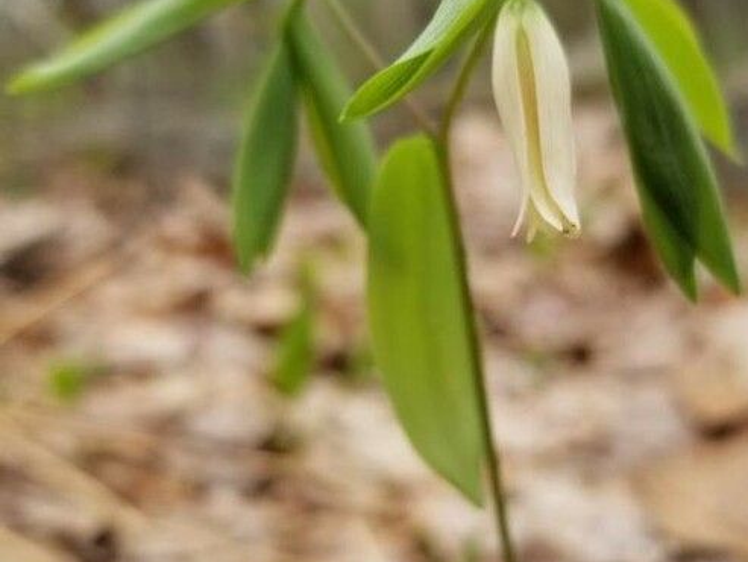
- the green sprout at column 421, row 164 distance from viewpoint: 0.20 metres.
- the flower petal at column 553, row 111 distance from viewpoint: 0.18 metres.
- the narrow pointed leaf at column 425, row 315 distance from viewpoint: 0.21 metres.
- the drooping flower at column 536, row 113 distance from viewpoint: 0.18 metres.
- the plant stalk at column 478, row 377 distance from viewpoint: 0.20 metres.
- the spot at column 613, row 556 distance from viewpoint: 0.30 metres.
